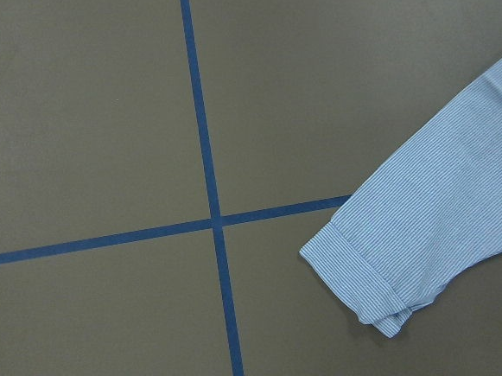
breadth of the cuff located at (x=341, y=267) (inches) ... 1.7
